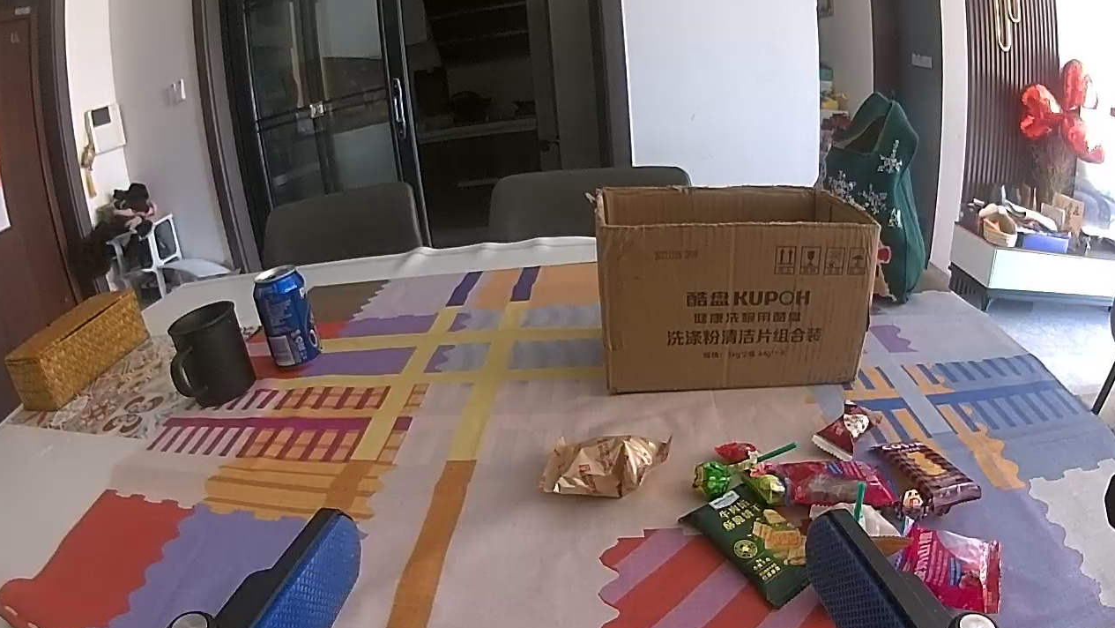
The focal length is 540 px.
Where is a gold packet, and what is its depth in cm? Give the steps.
Location: (603, 463)
Opposite edges: (545, 466), (657, 466)
Span in pixels = 657 − 545 = 112 px
Physical span ≈ 7.5 cm
Depth = focal length × physical span / span in pixels = 540 × 7.5 / 112 = 36.2 cm
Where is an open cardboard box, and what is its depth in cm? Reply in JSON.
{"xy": [734, 312], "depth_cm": 42.2}
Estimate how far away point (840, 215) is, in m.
0.46
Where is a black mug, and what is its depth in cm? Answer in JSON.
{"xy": [211, 352], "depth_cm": 48.6}
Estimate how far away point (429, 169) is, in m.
3.45
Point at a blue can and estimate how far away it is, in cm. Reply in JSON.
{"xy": [286, 317], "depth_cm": 53.5}
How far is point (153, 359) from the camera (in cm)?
64.1
